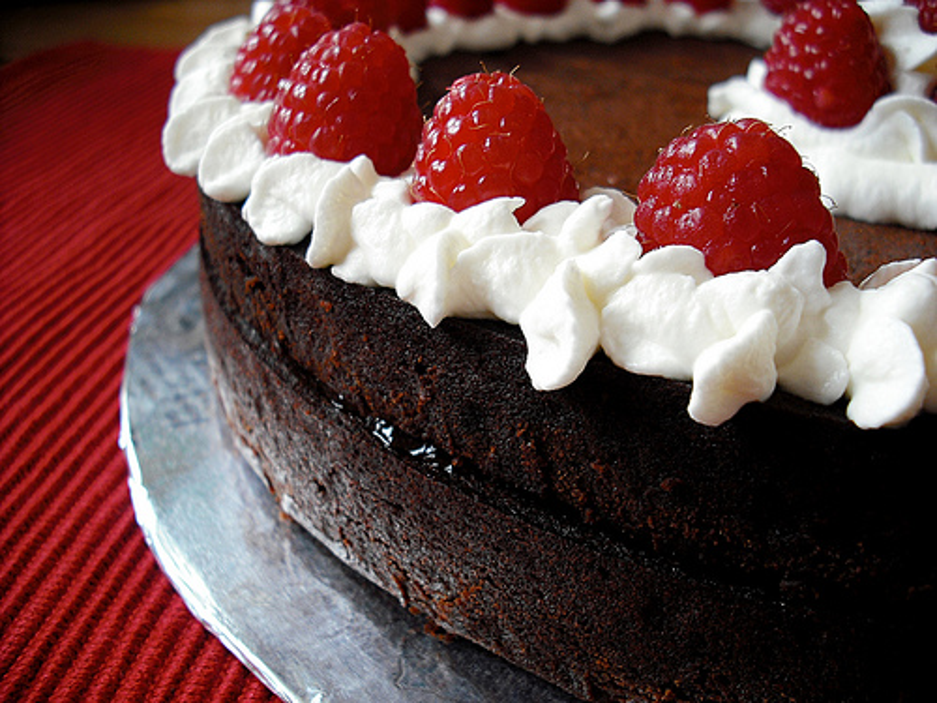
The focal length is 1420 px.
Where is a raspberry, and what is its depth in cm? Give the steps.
Pixel: (735, 199)
Opposite edges: (643, 179), (832, 224)
Size in the image = sqrt((832 - 643)^2 + (224 - 179)^2) = 194 px
Real size: about 2.1 cm
Depth = focal length * real size / size in the image = 1420 * 2.1 / 194 = 15.4 cm
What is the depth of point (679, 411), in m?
0.151
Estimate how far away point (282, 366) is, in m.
0.190
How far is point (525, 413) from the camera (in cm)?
16.0
